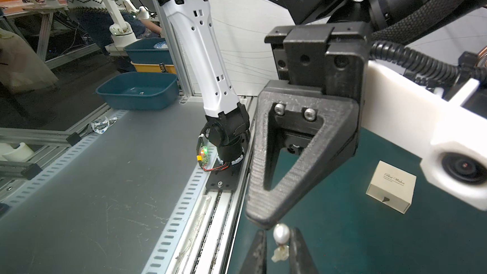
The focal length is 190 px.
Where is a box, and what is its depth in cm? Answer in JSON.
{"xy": [391, 187], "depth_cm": 41.7}
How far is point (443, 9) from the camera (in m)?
0.13
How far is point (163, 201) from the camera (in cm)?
41.9
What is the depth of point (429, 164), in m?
0.10
